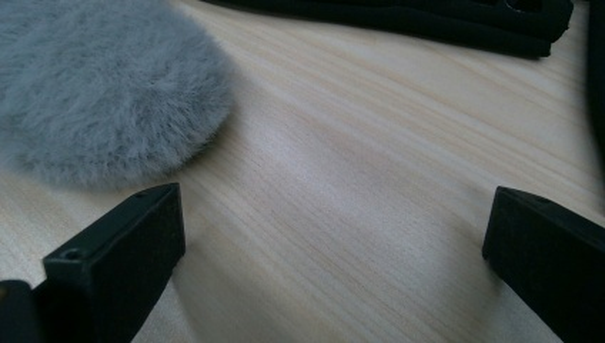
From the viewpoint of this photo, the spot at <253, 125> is 4.7 inches away.
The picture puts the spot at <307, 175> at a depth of 4.4 inches.
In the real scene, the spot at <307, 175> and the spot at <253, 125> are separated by 1.2 inches, point to point.
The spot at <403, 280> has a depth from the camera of 3.7 inches.
